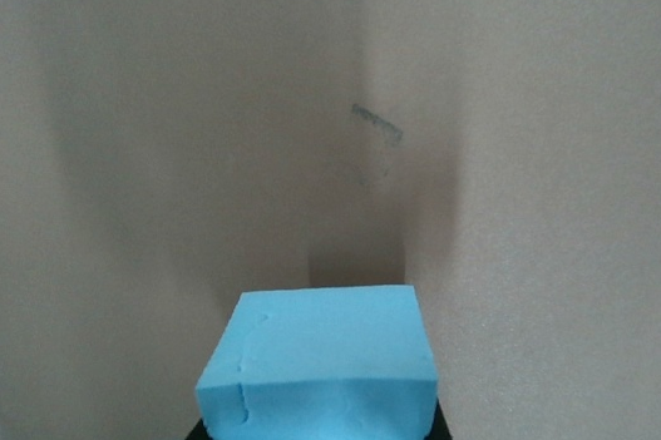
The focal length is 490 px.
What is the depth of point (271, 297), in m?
0.159
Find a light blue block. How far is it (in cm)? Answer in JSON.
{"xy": [319, 381], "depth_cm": 11.6}
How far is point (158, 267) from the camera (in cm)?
19.0
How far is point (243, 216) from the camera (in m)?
0.181
